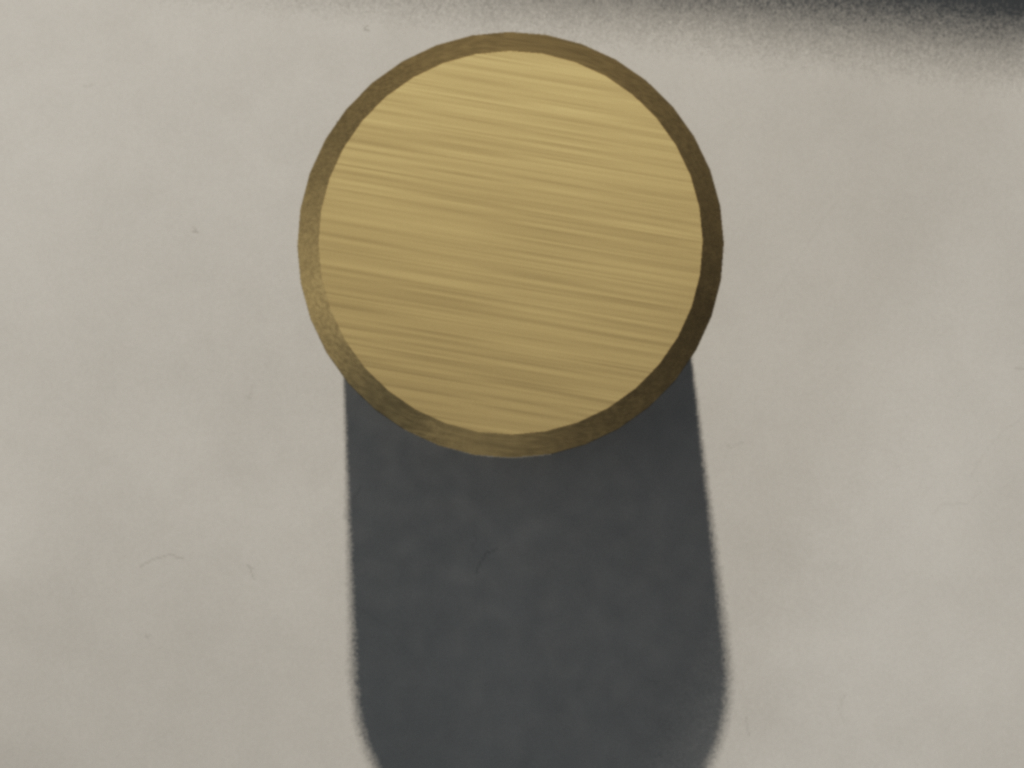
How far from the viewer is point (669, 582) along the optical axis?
522 millimetres

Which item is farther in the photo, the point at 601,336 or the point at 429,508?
the point at 429,508

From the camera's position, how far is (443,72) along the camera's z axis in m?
0.41

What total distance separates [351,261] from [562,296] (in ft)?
0.12

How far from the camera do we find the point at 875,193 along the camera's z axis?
1.719ft

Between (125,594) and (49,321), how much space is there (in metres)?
0.06

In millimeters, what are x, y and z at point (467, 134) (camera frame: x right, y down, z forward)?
(-8, -43, 414)

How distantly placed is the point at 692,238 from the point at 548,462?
119 mm

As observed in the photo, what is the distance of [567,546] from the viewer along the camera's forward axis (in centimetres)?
52.2

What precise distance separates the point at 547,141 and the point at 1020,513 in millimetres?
166

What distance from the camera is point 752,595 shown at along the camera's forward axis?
522 millimetres

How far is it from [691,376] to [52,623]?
5.85 inches

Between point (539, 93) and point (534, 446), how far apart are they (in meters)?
0.06

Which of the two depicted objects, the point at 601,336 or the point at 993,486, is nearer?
the point at 601,336

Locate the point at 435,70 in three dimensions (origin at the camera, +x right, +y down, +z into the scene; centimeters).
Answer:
(-1.3, -5.4, 41.4)

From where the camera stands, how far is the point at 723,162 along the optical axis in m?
0.52

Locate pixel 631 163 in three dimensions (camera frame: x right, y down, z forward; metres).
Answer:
(0.021, -0.038, 0.414)

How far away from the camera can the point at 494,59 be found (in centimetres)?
41.4

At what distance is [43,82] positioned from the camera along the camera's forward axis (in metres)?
0.53

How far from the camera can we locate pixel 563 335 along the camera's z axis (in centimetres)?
41.3
